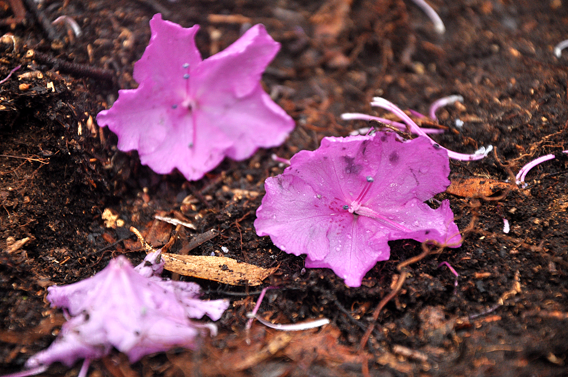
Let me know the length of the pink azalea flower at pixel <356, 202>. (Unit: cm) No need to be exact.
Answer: Approximately 5 cm
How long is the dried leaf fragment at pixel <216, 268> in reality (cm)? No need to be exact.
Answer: Approximately 3 cm
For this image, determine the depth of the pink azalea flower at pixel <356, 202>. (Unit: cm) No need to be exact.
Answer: Approximately 14 cm
